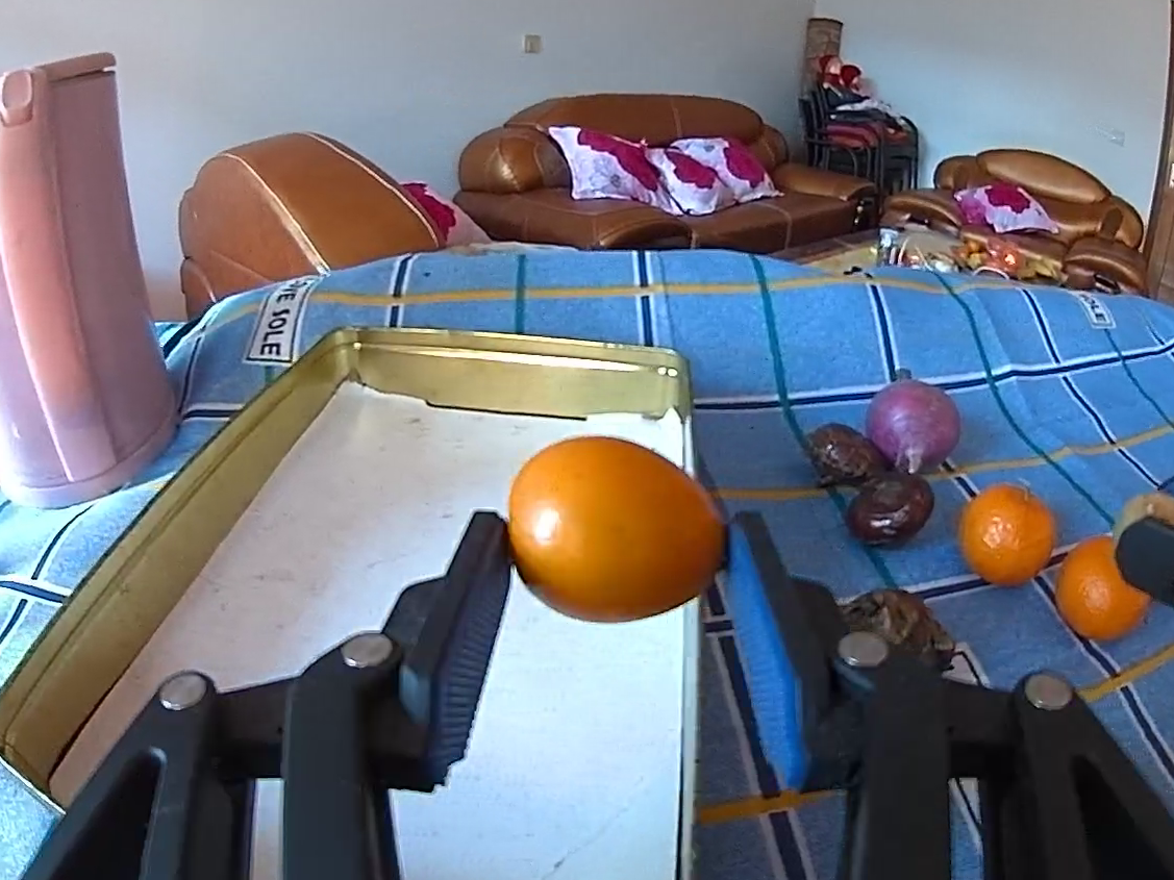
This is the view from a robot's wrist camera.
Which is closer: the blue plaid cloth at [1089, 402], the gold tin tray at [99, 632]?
gold tin tray
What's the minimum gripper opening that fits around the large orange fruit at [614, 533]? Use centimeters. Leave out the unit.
3.8
